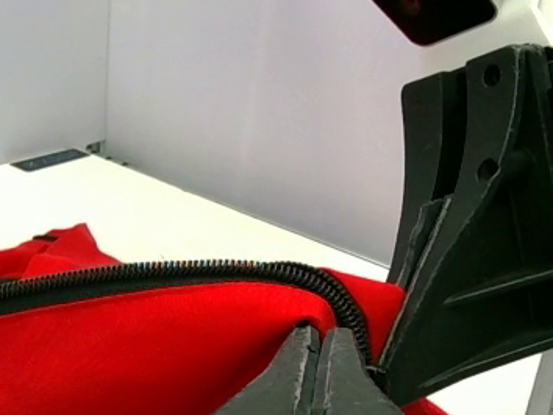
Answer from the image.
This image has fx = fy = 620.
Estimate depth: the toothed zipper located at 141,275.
approx. 6.4 in
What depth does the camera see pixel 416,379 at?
approx. 6.9 in
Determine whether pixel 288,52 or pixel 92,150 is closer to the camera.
pixel 288,52
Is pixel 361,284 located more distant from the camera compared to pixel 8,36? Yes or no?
no
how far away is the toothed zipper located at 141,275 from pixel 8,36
approx. 28.3 in
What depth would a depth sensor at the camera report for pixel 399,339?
approx. 6.9 in
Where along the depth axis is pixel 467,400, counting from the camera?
approx. 21.1 in
